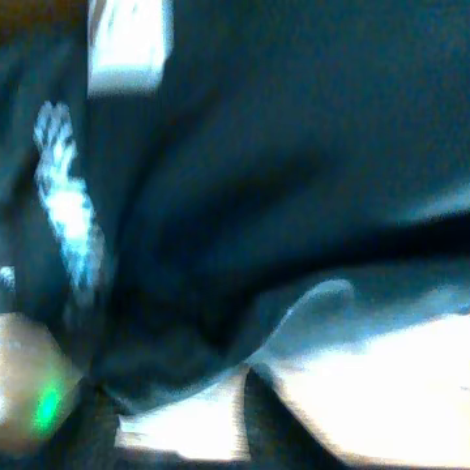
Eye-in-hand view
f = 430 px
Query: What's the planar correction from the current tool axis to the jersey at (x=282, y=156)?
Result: Right 3.5 cm / up 3.4 cm.
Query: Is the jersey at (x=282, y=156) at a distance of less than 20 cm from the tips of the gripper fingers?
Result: Yes.
